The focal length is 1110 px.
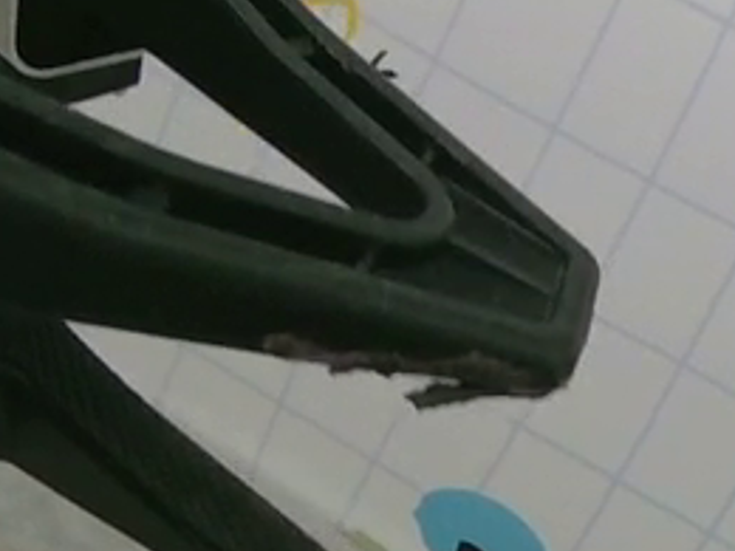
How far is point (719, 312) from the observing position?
1.928 ft

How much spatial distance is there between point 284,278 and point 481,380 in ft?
0.055

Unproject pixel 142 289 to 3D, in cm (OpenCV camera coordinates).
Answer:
(-1.4, 0.1, 7.2)

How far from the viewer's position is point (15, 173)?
0.224 feet

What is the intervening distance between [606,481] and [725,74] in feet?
0.794

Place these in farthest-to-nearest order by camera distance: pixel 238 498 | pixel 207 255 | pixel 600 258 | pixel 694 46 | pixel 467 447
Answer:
pixel 467 447 > pixel 600 258 > pixel 694 46 > pixel 238 498 > pixel 207 255

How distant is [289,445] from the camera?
725 millimetres

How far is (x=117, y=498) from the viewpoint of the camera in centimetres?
12.8

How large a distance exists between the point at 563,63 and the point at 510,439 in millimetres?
223

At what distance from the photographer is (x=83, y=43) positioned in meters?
0.166

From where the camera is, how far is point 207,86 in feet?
0.318

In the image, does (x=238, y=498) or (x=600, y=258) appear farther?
(x=600, y=258)

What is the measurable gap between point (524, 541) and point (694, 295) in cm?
18.6

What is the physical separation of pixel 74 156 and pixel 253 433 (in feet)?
2.209

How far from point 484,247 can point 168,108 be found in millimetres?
652

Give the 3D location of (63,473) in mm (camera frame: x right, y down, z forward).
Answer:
(-34, 23, 133)

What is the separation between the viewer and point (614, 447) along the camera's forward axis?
2.064ft

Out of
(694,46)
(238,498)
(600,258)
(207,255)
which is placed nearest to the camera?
(207,255)

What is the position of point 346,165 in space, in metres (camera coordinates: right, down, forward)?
(-0.002, -0.009, 0.091)

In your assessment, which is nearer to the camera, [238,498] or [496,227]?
[496,227]

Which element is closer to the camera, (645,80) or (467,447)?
(645,80)

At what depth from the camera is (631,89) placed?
0.587 meters

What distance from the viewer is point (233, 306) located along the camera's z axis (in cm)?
7.4
